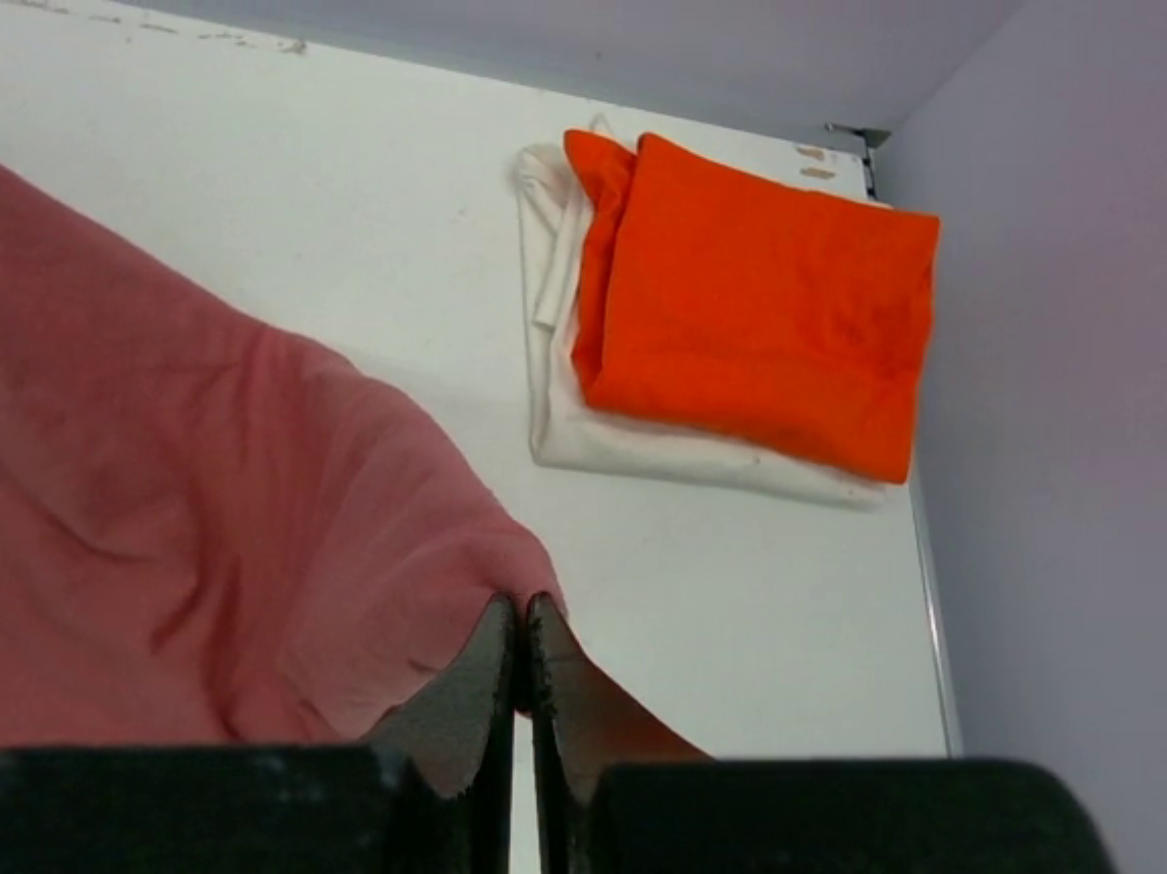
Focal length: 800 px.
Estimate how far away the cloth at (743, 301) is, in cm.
53.2
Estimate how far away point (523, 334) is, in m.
0.523
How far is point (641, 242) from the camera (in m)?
0.501
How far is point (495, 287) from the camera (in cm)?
52.7
